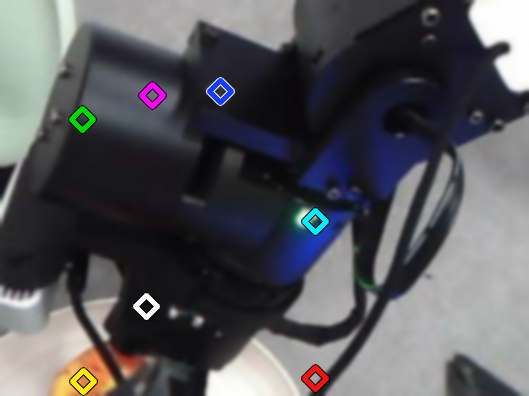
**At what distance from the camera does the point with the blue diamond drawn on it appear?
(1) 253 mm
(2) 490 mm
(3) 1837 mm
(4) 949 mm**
1

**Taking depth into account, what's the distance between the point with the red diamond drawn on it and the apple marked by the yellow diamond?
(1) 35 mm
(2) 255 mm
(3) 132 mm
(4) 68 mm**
3

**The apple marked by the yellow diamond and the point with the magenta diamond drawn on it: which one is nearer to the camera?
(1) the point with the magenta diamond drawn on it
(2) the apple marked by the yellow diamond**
1

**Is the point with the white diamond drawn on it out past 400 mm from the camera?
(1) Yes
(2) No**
2

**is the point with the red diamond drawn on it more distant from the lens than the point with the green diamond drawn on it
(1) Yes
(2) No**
1

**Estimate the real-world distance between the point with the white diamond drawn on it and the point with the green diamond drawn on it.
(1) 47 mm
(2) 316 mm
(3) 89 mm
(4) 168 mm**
3

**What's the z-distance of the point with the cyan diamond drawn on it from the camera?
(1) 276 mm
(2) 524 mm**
1

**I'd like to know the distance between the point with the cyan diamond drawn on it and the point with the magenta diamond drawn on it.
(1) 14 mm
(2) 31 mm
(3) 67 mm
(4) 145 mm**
3

